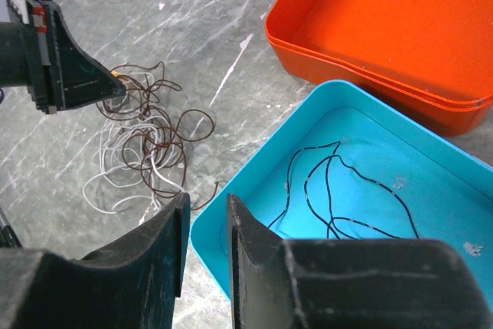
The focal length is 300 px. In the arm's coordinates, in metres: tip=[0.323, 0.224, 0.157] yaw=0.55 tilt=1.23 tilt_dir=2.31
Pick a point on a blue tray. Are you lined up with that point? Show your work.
Blue tray: at (448, 186)
Spot straight below the gripper: (288, 227)
Gap right in the image ≈ 0.124 m
Gap up in the image ≈ 0.025 m
Image right, in the arm's axes = (cos(yaw), sin(yaw)) = (cos(0.55), sin(0.55)) = (0.853, 0.523)
Image up, in the arm's axes = (-sin(yaw), cos(yaw)) = (-0.523, 0.853)
Move = gap right * image right + gap up * image up = 0.124 * (0.853, 0.523) + 0.025 * (-0.523, 0.853) = (0.093, 0.086) m
New position = tip + move = (0.323, 0.224) + (0.093, 0.086) = (0.416, 0.310) m
Distance to move = sqrt(0.093^2 + 0.086^2) = 0.127 m
Lined up (within 0.02 m)? 0.127 >= 0.02, so no
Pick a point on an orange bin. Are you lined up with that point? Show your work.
Orange bin: at (415, 49)
Spot straight below the gripper: (288, 227)
Gap right in the image ≈ 0.124 m
Gap up in the image ≈ 0.145 m
Image right, in the arm's axes = (cos(yaw), sin(yaw)) = (cos(0.55), sin(0.55)) = (0.853, 0.523)
Image up, in the arm's axes = (-sin(yaw), cos(yaw)) = (-0.523, 0.853)
Move = gap right * image right + gap up * image up = 0.124 * (0.853, 0.523) + 0.145 * (-0.523, 0.853) = (0.030, 0.189) m
New position = tip + move = (0.323, 0.224) + (0.030, 0.189) = (0.353, 0.413) m
Distance to move = sqrt(0.030^2 + 0.189^2) = 0.191 m
Lined up (within 0.02 m)? 0.191 >= 0.02, so no
